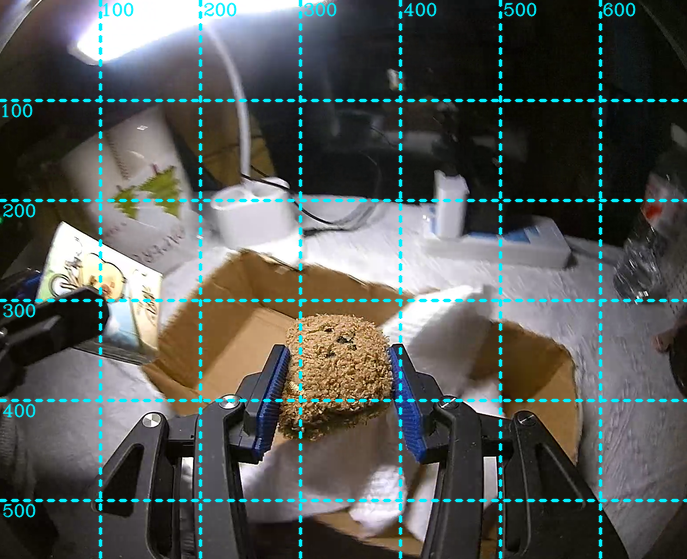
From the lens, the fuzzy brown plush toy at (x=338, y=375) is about 10.3 centimetres away.
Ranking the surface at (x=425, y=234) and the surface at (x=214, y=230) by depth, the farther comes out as the surface at (x=214, y=230).
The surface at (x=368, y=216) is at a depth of 34.7 centimetres.
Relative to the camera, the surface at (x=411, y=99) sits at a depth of 26.4 centimetres.
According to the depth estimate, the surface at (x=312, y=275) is 19.5 centimetres from the camera.
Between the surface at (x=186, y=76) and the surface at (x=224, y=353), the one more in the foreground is the surface at (x=224, y=353).
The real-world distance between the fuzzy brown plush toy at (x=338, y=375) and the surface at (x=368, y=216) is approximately 27.4 centimetres.
